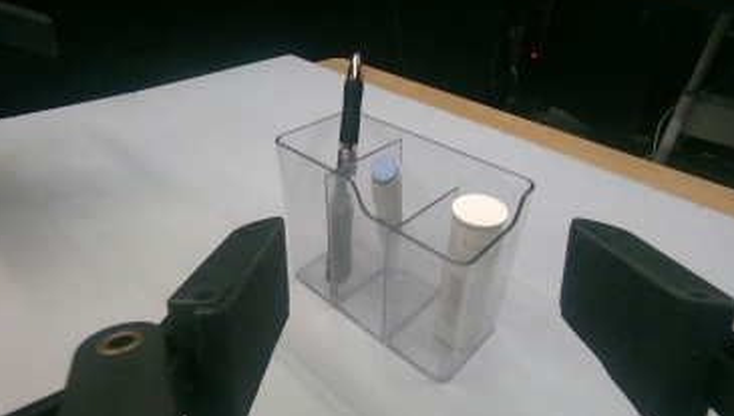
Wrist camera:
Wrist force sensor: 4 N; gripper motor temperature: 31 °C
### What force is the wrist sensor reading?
4 N

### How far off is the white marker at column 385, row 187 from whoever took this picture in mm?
It's about 171 mm away.

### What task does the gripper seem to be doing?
Possibly handling items in a desk organizer.

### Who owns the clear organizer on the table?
Can't tell from the photo.

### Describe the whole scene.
A clear plastic organizer with three compartments stands on a white tabletop, holding a dark pen, a slim white item with a blue end, and a white tube with a round top. Two dark gripper fingers reach in from the left and right. The background is mostly dark, with a wooden strip along the table's far edge and a small red light.

